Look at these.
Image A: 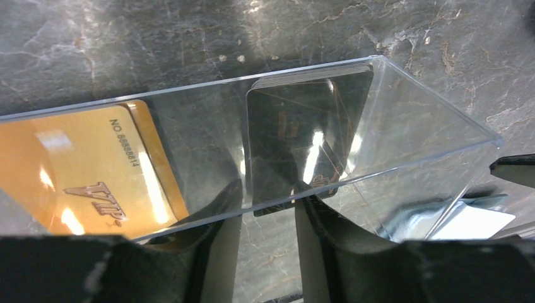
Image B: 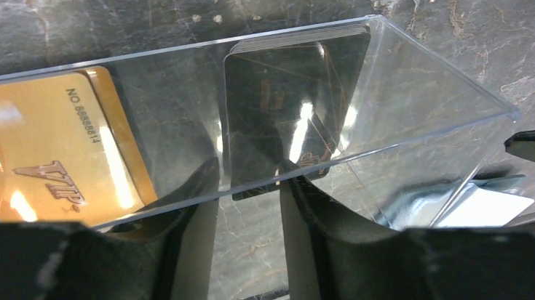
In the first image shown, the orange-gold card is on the left.
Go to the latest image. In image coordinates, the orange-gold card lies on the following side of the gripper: left.
